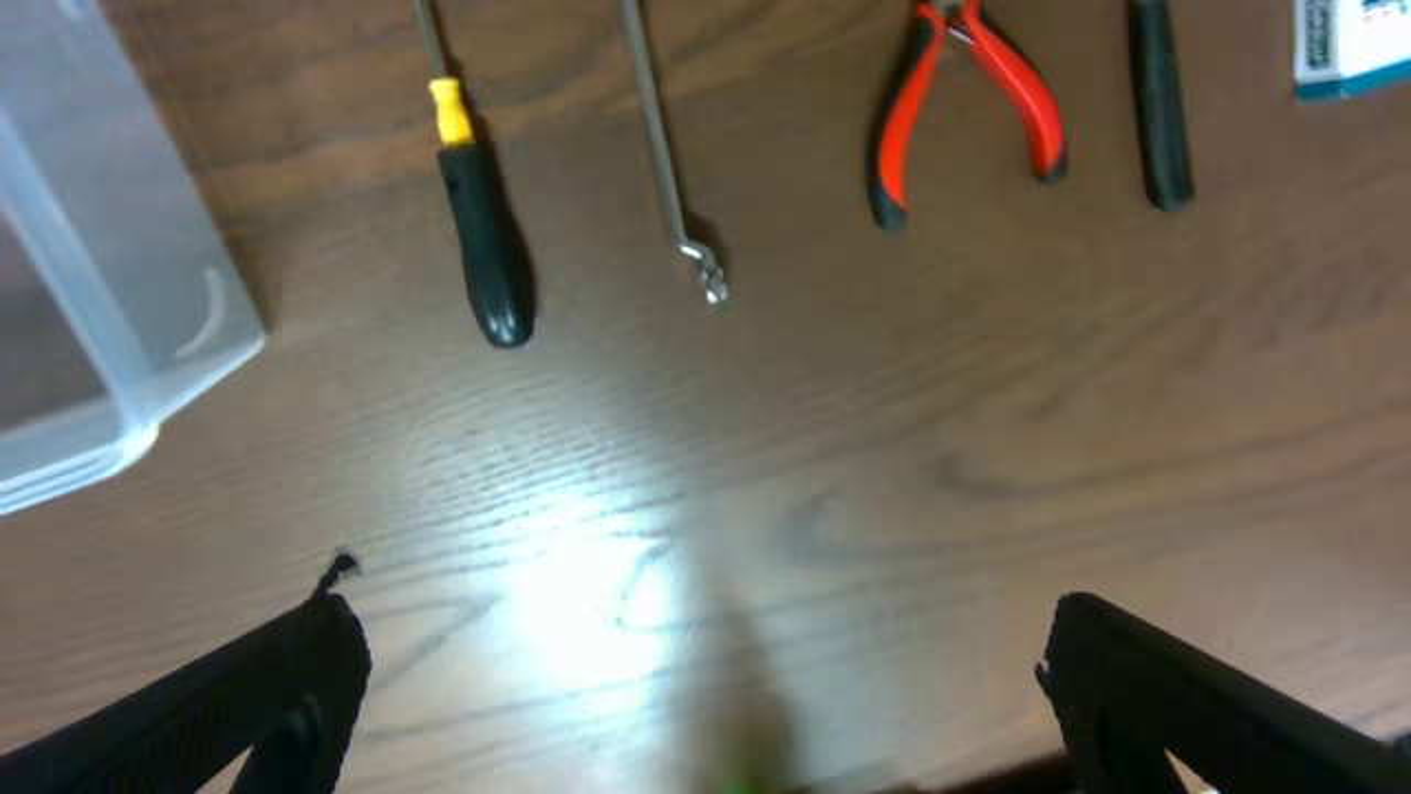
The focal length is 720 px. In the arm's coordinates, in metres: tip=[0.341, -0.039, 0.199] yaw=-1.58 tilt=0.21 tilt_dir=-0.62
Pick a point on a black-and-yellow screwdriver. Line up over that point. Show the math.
Black-and-yellow screwdriver: pixel (481, 210)
Spot straight below the gripper: (639, 349)
Gap right in the image ≈ -0.058 m
Gap up in the image ≈ 0.055 m
Image right, in the arm's axes = (cos(yaw), sin(yaw)) = (cos(-1.58), sin(-1.58)) = (-0.009, -1.000)
Image up, in the arm's axes = (-sin(yaw), cos(yaw)) = (1.000, -0.009)
Move = gap right * image right + gap up * image up = -0.058 * (-0.009, -1.000) + 0.055 * (1.000, -0.009) = (0.056, 0.058) m
New position = tip + move = (0.341, -0.039) + (0.056, 0.058) = (0.397, 0.019) m
Distance to move = sqrt(0.056^2 + 0.058^2) = 0.081 m
Already lined up (within 0.02 m)? 0.081 >= 0.02, so no
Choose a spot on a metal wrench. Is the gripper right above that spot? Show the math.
Metal wrench: pixel (660, 135)
Spot straight below the gripper: (639, 349)
Gap right in the image ≈ 0.009 m
Gap up in the image ≈ 0.083 m
Image right, in the arm's axes = (cos(yaw), sin(yaw)) = (cos(-1.58), sin(-1.58)) = (-0.009, -1.000)
Image up, in the arm's axes = (-sin(yaw), cos(yaw)) = (1.000, -0.009)
Move = gap right * image right + gap up * image up = 0.009 * (-0.009, -1.000) + 0.083 * (1.000, -0.009) = (0.083, -0.010) m
New position = tip + move = (0.341, -0.039) + (0.083, -0.010) = (0.424, -0.049) m
Distance to move = sqrt(0.083^2 + (-0.010)^2) = 0.084 m
Lined up (within 0.02 m)? 0.084 >= 0.02, so no
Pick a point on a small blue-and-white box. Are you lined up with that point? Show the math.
Small blue-and-white box: pixel (1345, 45)
Spot straight below the gripper: (639, 349)
Gap right in the image ≈ 0.274 m
Gap up in the image ≈ 0.120 m
Image right, in the arm's axes = (cos(yaw), sin(yaw)) = (cos(-1.58), sin(-1.58)) = (-0.009, -1.000)
Image up, in the arm's axes = (-sin(yaw), cos(yaw)) = (1.000, -0.009)
Move = gap right * image right + gap up * image up = 0.274 * (-0.009, -1.000) + 0.120 * (1.000, -0.009) = (0.118, -0.275) m
New position = tip + move = (0.341, -0.039) + (0.118, -0.275) = (0.459, -0.314) m
Distance to move = sqrt(0.118^2 + (-0.275)^2) = 0.299 m
Lined up (within 0.02 m)? 0.299 >= 0.02, so no
